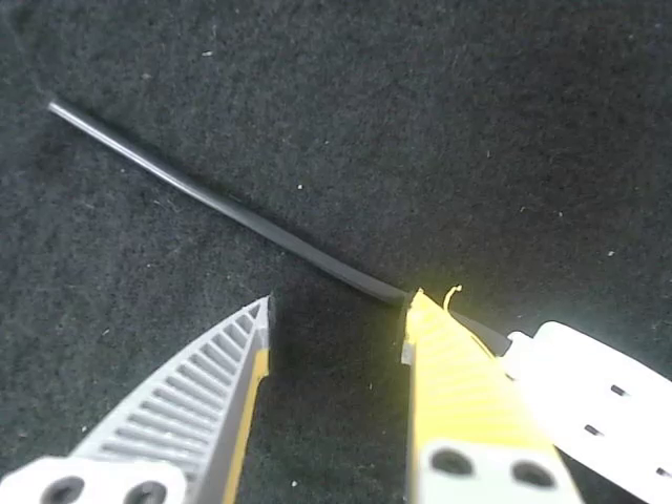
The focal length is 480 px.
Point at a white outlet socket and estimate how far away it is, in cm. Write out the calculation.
Pixel: (599, 403)
Opposite edges: (568, 454), (628, 357)
Span in the image = sqrt((628 - 568)^2 + (454 - 357)^2) = 114 px
Real span: about 2.8 cm
Depth = focal length * real span / span in the image = 480 * 2.8 / 114 = 11.8 cm
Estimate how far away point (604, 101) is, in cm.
13.1
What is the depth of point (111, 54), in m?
0.119
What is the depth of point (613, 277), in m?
0.136
